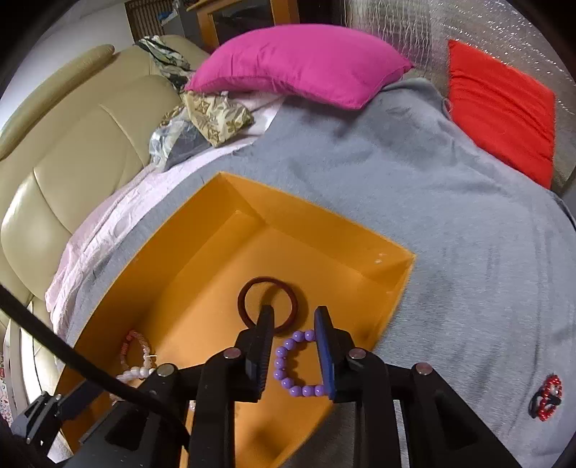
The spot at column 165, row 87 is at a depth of 17 inches.
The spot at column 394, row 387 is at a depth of 3 inches.
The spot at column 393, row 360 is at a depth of 6 inches.
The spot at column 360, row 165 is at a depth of 12 inches.
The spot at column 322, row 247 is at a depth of 8 inches.
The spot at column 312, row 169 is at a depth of 12 inches.
